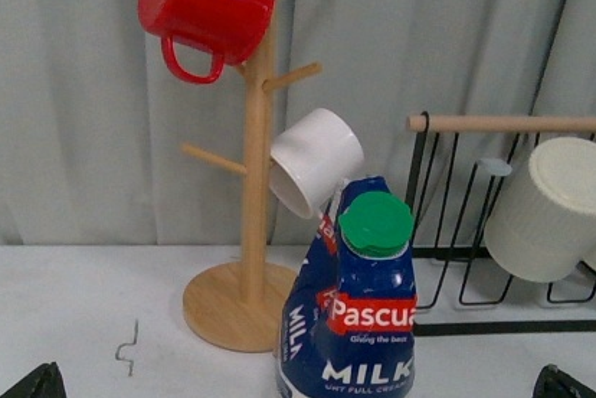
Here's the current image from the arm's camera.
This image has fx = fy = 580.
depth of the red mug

Approximately 35.3 centimetres

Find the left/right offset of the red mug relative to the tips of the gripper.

Left: 2.8 centimetres

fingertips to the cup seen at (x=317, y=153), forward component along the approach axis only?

Approximately 35.9 centimetres

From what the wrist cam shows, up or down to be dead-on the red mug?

Up

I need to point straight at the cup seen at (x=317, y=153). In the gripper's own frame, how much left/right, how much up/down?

Right: 5.6 centimetres / down: 9.5 centimetres

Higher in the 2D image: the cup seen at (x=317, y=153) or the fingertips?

The cup seen at (x=317, y=153)

